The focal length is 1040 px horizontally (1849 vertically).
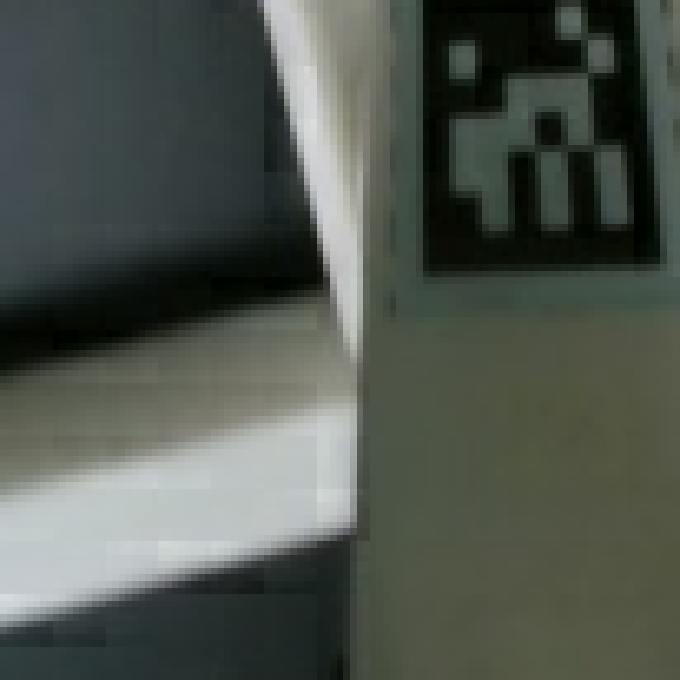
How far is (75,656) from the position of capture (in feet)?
0.98

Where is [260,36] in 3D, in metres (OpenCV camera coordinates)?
(-0.018, -0.039, 0.242)

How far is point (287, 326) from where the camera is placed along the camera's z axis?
260mm

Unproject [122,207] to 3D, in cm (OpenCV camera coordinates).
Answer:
(-5.1, -1.8, 25.6)

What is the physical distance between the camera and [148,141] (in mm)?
251

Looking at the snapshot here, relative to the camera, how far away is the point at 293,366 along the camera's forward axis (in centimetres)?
25.6

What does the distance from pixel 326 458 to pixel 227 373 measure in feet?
0.10

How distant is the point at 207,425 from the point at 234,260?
0.077 feet

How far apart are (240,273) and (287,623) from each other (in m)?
0.06

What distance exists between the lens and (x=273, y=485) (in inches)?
9.57

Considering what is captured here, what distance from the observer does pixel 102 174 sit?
0.833ft

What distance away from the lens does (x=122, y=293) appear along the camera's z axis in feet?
0.86

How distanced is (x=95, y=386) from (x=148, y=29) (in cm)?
5.4

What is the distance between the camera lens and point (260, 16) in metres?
0.24

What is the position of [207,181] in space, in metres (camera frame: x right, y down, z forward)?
(-0.031, -0.021, 0.254)

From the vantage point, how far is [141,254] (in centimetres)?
26.0
